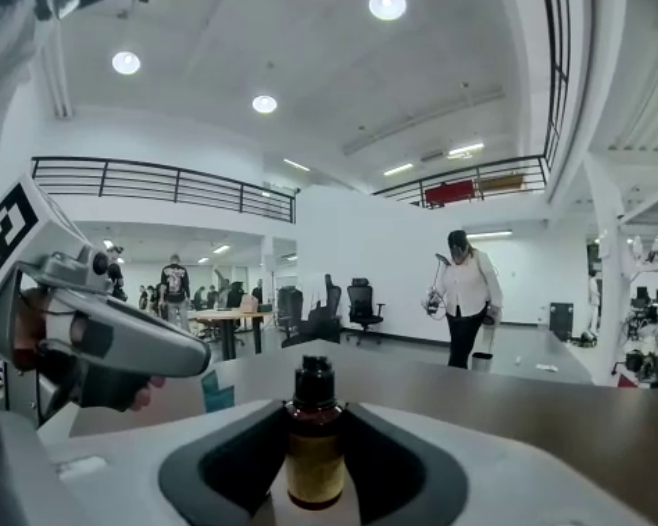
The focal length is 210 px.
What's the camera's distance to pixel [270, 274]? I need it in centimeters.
About 464.7 cm from the camera.
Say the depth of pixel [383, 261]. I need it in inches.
That's 151.6 in.
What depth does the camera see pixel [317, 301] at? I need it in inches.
It's about 90.0 in away.
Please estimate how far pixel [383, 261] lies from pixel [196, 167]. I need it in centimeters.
Best guess: 453.8 cm.
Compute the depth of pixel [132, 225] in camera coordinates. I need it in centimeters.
Its depth is about 316.8 cm.
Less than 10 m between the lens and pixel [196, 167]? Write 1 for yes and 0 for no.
1
